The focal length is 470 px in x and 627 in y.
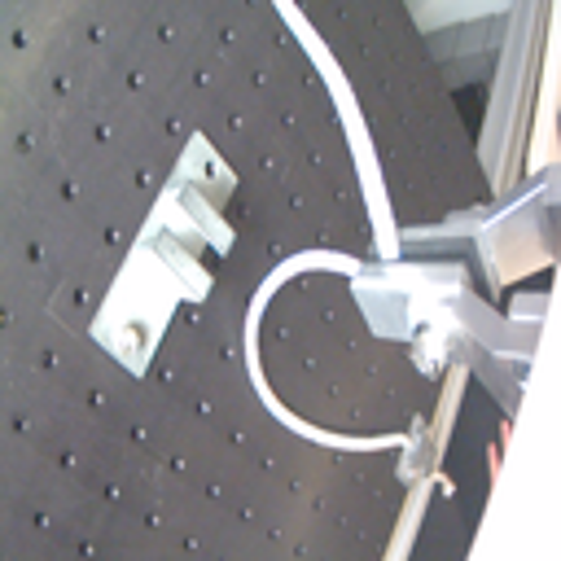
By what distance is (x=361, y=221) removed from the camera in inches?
11.30

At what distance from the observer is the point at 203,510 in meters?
0.229

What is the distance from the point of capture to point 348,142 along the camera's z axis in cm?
27.8

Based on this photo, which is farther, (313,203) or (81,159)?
(313,203)

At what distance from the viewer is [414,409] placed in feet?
1.076

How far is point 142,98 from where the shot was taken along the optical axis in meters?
0.202

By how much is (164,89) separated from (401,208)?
0.174 metres

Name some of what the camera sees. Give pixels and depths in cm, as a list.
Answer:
- grey fixture (164, 243): 18.3 cm

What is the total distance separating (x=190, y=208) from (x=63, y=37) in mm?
81

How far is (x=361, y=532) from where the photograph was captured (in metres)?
0.301

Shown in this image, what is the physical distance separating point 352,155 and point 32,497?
225mm

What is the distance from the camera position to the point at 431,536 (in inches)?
14.28

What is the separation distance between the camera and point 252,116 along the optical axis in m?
0.237

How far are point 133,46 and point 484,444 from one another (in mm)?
385

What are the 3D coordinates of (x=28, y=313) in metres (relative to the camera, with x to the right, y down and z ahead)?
(-0.104, 0.009, 0.176)

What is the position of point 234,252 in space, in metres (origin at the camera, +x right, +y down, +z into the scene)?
(-0.022, -0.012, 0.234)

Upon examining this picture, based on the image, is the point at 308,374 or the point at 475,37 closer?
the point at 308,374
